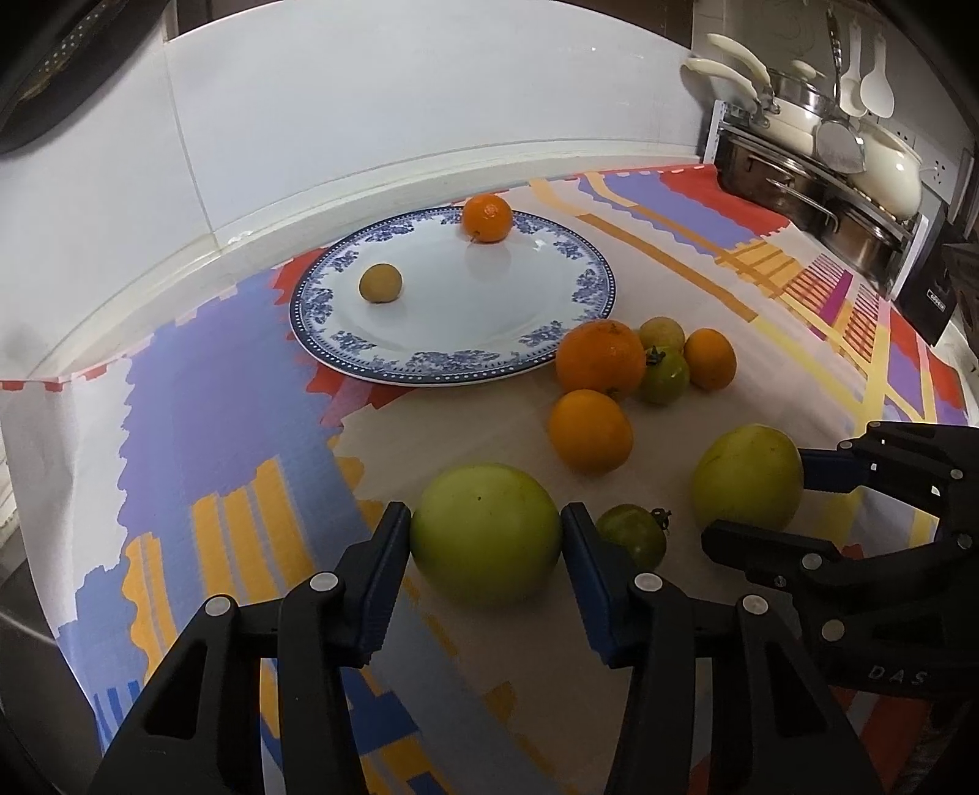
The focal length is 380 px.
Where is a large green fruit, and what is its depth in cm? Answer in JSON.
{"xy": [486, 532], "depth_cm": 10.0}
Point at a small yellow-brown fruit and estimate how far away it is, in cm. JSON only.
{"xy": [379, 282], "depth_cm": 22.1}
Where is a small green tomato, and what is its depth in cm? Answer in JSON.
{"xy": [631, 533], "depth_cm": 11.7}
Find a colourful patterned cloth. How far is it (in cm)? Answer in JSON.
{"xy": [232, 391], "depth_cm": 19.2}
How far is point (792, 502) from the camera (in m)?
0.102
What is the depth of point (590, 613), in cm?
8.0
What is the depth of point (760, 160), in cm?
35.7
